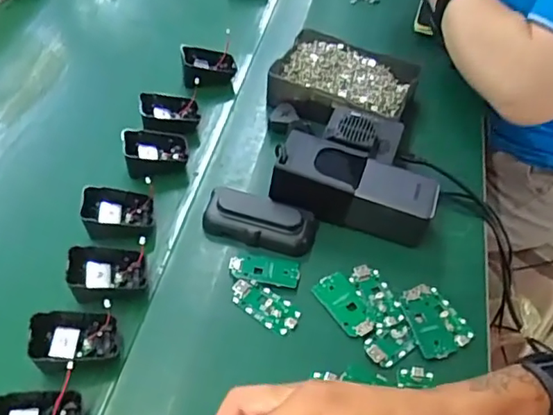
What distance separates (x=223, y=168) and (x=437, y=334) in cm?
27.3

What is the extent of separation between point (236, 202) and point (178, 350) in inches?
6.06

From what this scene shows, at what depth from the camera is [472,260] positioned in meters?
0.542

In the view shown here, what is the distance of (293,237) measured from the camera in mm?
523

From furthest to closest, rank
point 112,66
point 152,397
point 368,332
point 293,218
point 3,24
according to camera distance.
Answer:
point 112,66
point 3,24
point 293,218
point 368,332
point 152,397

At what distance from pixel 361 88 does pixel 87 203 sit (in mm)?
337

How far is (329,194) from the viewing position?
0.532 metres

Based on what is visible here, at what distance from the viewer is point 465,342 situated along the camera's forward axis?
0.482 m

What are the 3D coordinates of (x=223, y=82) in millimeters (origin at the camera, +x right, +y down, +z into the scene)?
(-67, -157, 698)

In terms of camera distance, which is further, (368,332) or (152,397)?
(368,332)

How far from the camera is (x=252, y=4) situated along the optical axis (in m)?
0.880

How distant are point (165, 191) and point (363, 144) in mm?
216

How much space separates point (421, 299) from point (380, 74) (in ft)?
0.977

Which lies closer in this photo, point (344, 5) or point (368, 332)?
point (368, 332)

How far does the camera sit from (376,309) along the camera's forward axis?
494 millimetres

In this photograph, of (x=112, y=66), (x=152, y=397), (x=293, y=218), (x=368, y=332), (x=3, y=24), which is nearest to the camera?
(x=152, y=397)

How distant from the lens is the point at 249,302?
49.0 cm

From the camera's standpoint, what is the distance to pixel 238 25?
918mm

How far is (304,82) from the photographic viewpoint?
66.3cm

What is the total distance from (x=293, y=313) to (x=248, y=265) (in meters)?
0.063

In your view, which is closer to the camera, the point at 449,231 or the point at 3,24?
the point at 449,231

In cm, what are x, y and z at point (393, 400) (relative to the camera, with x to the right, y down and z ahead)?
(6.4, 10.7, 30.4)

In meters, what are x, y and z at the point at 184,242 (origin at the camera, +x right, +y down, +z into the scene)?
(-0.089, 0.034, 0.527)
